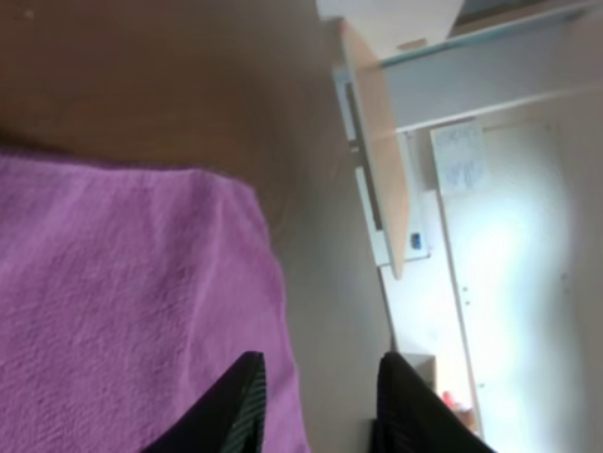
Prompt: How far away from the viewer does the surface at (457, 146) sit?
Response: I'd say 327.5 centimeters.

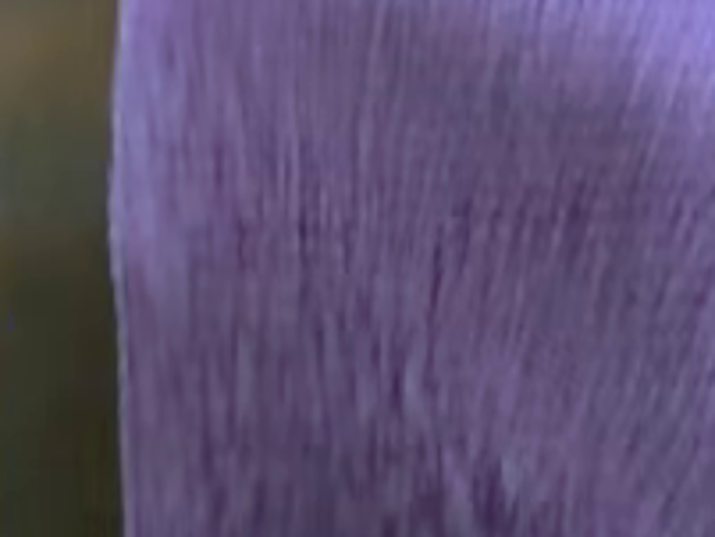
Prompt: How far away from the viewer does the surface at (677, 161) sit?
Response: I'd say 10.5 centimeters.

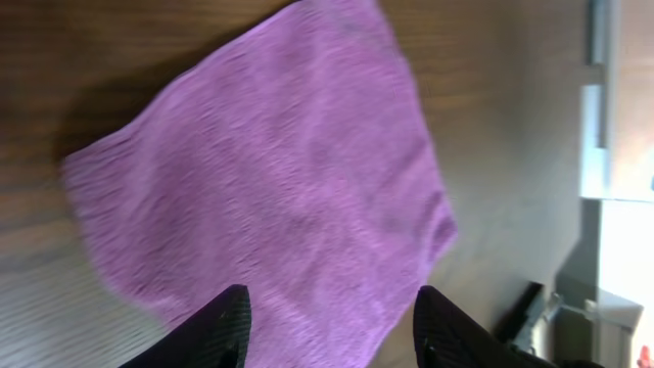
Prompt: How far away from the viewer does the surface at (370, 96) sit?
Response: I'd say 30.2 centimeters.

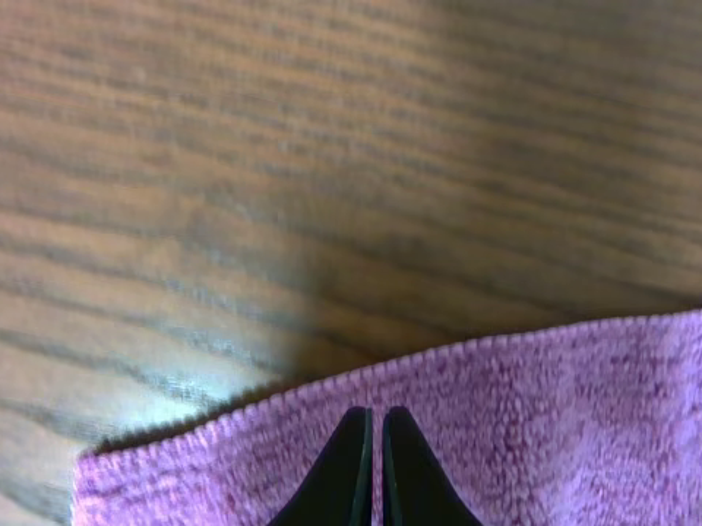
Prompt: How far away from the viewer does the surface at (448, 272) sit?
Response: I'd say 11.2 centimeters.

